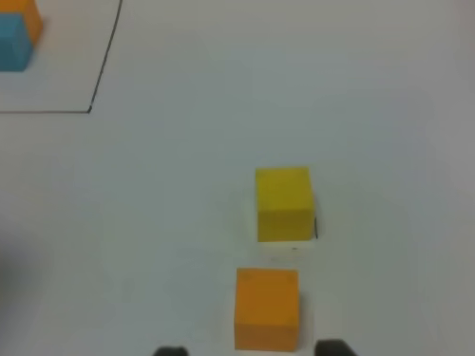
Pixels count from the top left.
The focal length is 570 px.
**Question:** What's the minimum gripper opening that fits around the orange cube? Round it. Tell me briefly.
**Answer:** The real-world width of the orange cube is close to 4 cm.

**Question:** how far away is the orange cube from the camera in this shot
Round it. Tell me briefly.
**Answer:** In this image, the depth of the orange cube is roughly 36 cm.

